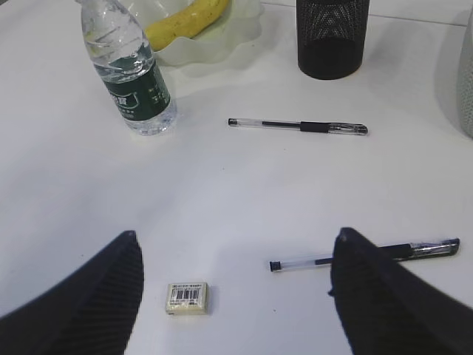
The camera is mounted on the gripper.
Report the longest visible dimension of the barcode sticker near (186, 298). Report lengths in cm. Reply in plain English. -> 3.3 cm, roughly.
